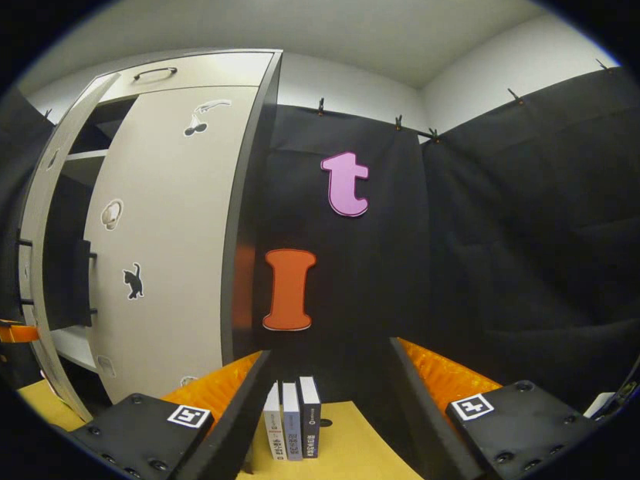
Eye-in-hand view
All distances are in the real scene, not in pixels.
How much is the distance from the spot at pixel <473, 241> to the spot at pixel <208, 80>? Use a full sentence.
The segment joining the spot at pixel <473, 241> and the spot at pixel <208, 80> has a length of 903 millimeters.

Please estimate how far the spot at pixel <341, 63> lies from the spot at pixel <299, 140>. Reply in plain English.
Straight-line distance, the spot at pixel <341, 63> to the spot at pixel <299, 140>: 1273 millimeters.

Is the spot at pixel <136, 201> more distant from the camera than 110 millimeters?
yes

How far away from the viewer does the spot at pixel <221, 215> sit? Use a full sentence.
In this image, the depth of the spot at pixel <221, 215> is roughly 314 millimeters.

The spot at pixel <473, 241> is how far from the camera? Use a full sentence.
As far as I can tell, the spot at pixel <473, 241> is 721 millimeters from the camera.

